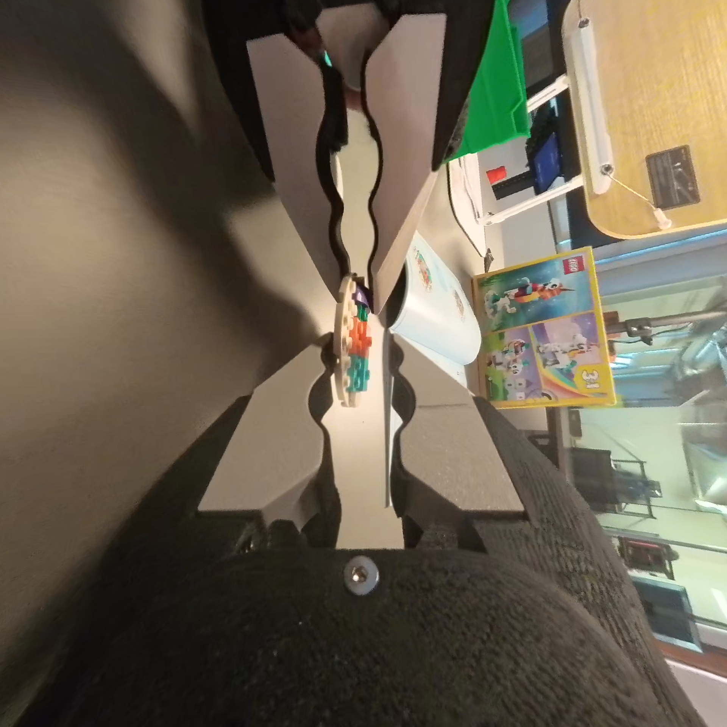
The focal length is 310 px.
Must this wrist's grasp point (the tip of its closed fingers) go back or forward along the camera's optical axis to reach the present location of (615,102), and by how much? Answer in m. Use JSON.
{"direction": "forward", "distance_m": 0.218}

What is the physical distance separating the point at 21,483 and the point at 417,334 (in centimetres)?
23.1

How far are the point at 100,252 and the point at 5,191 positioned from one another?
0.022 meters

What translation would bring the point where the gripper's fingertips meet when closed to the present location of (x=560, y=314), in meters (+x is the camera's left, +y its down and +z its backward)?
(-0.243, -0.047, -0.222)

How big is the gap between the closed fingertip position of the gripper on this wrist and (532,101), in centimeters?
52.8

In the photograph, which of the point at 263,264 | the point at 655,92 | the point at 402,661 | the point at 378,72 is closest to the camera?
the point at 402,661

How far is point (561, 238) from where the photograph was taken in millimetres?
3957

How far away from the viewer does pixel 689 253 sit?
3.811 meters

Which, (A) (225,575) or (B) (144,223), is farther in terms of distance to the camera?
(B) (144,223)

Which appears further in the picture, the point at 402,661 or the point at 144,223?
the point at 144,223

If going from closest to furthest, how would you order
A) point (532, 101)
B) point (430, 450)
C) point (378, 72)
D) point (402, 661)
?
point (402, 661) → point (430, 450) → point (378, 72) → point (532, 101)

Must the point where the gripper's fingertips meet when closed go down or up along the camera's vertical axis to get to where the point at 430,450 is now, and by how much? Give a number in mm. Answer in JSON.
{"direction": "down", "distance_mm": 36}

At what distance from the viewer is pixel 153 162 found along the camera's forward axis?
0.365 ft

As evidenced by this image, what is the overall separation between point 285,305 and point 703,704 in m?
7.439

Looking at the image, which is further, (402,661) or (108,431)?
(108,431)

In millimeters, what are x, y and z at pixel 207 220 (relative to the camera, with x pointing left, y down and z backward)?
(64, -59, -126)

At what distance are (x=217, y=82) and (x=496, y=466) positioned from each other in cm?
19.1

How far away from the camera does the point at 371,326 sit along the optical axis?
0.714ft

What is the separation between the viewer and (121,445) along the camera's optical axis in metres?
0.094

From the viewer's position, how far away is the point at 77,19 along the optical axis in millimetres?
98

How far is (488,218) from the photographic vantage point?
1.593 ft

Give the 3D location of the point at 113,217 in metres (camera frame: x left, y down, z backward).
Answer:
(0.082, -0.047, -0.099)

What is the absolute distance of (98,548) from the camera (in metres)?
0.087

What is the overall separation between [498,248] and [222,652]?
73.7 centimetres

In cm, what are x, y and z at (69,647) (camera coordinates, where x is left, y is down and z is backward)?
(7.4, 7.2, -7.7)

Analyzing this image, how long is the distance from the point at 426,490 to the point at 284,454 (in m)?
0.035

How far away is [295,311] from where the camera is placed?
0.159 meters
